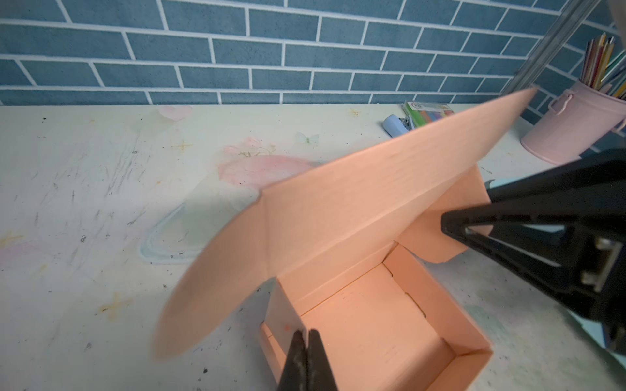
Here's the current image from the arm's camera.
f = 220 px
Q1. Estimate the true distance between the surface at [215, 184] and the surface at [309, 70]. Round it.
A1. Around 31 cm, point to point.

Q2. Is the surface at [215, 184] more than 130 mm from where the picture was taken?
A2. Yes

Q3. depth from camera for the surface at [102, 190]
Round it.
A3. About 27 cm from the camera.

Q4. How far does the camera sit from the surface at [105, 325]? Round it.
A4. 19 cm.

